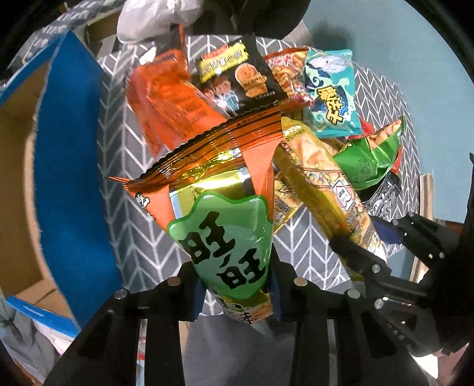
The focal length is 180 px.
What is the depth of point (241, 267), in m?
0.082
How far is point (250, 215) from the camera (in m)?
0.075
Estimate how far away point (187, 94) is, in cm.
13.2
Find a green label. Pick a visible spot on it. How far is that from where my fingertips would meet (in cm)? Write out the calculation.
Where the fingertips would meet: at (235, 247), depth: about 13.1 cm
Green label: at (226, 236), depth: about 7.6 cm
Forward = object depth - fingertip depth = 7.6 - 13.1 = -5.5 cm
Right of the fingertips: about -0.4 cm
Down from the fingertips: about -1.9 cm
Straight-line distance = sqrt(forward^2 + right^2 + down^2) = sqrt((-5.5)^2 + (-0.4)^2 + (-1.9)^2) = 5.8 cm
